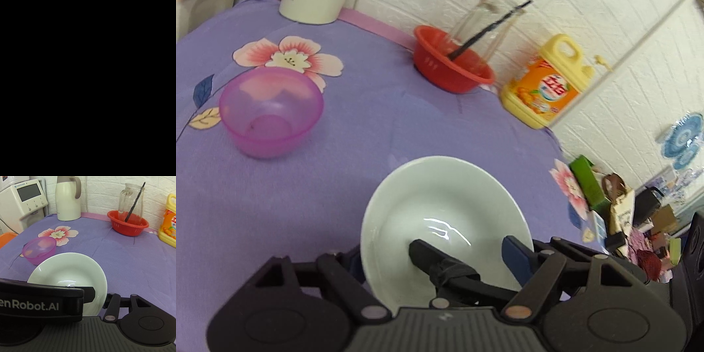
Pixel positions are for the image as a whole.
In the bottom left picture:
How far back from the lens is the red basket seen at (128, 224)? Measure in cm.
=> 31.5 centimetres
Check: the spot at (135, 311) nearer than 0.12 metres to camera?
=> yes
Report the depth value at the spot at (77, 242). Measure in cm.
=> 33.3 centimetres
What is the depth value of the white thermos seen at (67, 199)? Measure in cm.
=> 39.5 centimetres
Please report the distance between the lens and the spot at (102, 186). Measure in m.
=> 0.402 metres
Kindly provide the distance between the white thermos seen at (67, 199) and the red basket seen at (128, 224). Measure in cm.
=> 29.8 centimetres
